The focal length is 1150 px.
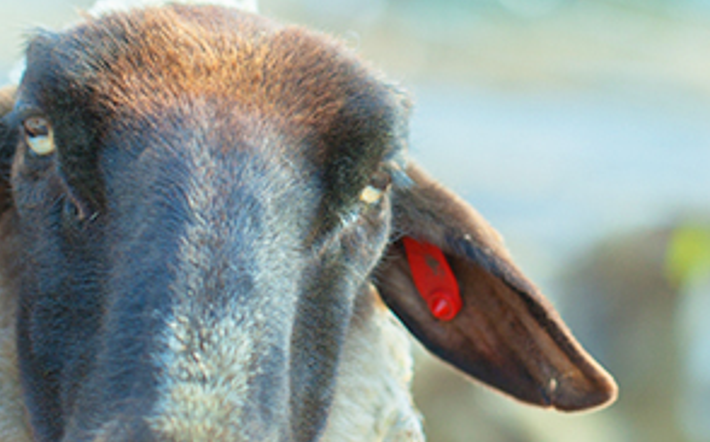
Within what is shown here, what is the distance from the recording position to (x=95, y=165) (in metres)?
1.49

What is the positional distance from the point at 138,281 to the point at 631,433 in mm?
5543

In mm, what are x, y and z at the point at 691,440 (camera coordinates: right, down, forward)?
(1868, 1217, 6221)

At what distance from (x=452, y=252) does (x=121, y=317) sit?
530mm

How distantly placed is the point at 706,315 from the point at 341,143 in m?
4.91

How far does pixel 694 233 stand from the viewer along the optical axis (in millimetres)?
5877

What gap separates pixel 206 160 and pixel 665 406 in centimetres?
539

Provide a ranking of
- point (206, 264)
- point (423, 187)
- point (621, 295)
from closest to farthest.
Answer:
point (206, 264) < point (423, 187) < point (621, 295)

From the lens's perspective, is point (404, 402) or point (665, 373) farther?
point (665, 373)

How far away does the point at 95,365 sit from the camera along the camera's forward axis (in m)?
1.35

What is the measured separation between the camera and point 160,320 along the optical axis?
4.29 ft

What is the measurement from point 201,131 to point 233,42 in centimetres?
17

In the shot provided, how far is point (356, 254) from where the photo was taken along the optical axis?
62.7 inches

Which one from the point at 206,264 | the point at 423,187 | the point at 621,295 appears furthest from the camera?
the point at 621,295

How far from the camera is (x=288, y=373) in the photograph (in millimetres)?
1422

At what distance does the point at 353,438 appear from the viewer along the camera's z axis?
170 centimetres

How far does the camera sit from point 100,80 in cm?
149

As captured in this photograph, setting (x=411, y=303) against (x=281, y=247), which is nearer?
(x=281, y=247)

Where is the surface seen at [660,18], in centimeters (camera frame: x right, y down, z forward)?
(460, -304, 1728)

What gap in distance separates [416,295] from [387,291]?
0.15 feet

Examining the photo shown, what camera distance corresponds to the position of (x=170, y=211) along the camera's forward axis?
1.39 metres

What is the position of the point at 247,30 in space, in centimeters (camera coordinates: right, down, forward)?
(-15, -26, 161)

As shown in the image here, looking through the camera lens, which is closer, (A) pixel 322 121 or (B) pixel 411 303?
(A) pixel 322 121
